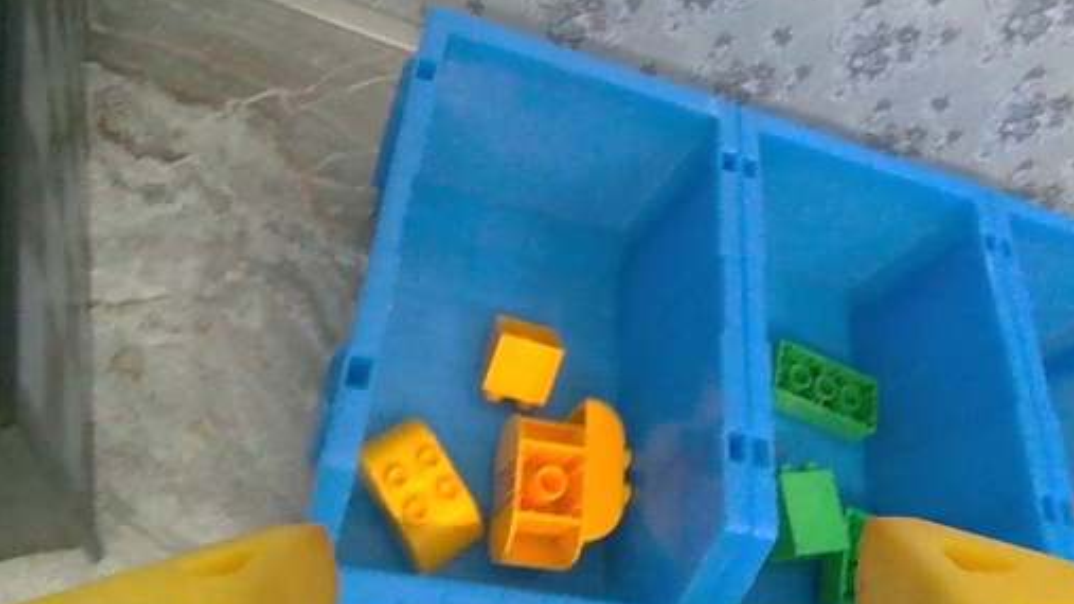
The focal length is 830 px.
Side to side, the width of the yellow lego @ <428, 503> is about 0.03 m.
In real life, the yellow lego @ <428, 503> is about 0.06 m long.
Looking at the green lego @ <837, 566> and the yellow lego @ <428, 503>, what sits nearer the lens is the yellow lego.
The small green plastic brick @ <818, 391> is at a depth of 0.45 m.
